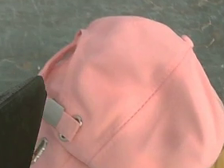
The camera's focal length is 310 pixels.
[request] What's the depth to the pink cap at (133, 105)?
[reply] 26.0 cm.
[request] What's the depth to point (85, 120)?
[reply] 26.2 cm.
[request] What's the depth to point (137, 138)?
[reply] 25.5 cm.
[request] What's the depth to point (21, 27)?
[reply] 50.8 cm.
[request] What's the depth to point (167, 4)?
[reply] 62.4 cm.
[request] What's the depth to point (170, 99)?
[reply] 25.0 cm.
